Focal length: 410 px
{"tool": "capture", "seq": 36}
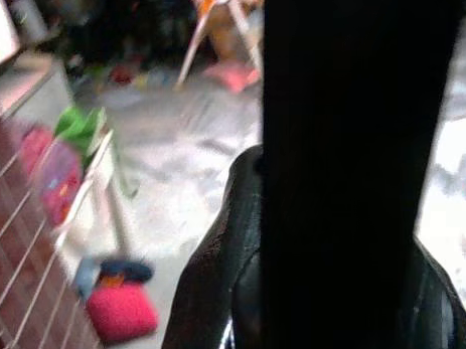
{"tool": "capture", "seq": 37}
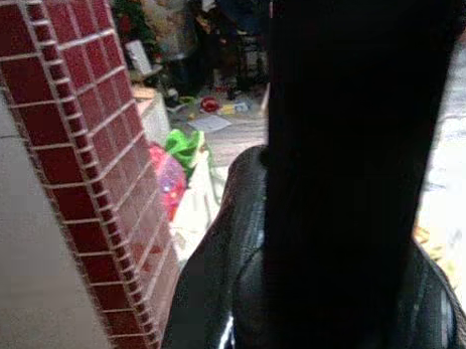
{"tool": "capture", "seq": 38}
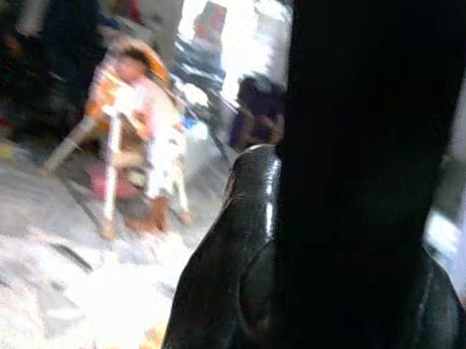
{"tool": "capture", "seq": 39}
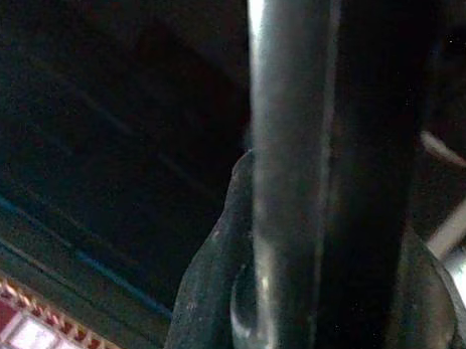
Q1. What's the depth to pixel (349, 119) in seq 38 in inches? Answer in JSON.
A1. {"answer_in": 2.2}

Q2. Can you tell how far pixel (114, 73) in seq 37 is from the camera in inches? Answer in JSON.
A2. {"answer_in": 22.4}

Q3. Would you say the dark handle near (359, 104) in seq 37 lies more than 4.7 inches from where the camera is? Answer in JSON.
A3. {"answer": false}

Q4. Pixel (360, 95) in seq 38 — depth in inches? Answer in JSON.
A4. {"answer_in": 2.2}

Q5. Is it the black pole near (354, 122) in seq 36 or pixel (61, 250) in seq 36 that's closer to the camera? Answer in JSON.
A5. {"answer": "black pole near (354, 122) in seq 36"}

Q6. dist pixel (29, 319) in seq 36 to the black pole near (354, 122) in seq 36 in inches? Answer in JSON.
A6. {"answer_in": 21.6}

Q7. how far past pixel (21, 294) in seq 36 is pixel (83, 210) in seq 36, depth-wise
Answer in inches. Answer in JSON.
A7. {"answer_in": 14.1}

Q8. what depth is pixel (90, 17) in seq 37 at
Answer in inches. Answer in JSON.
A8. {"answer_in": 20.1}

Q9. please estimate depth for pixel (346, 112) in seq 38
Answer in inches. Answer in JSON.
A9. {"answer_in": 2.2}

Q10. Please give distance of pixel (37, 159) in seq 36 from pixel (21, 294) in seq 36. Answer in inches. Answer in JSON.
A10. {"answer_in": 13.1}

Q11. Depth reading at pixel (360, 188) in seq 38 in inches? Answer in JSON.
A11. {"answer_in": 2.2}

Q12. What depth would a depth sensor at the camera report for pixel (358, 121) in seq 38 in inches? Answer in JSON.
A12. {"answer_in": 2.2}

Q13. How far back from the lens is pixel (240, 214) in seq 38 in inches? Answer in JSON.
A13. {"answer_in": 3.0}

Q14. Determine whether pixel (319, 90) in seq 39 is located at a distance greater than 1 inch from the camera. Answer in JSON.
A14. {"answer": true}

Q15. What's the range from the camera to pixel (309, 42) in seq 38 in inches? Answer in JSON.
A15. {"answer_in": 2.2}

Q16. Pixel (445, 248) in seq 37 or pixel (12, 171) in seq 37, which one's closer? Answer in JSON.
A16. {"answer": "pixel (12, 171) in seq 37"}

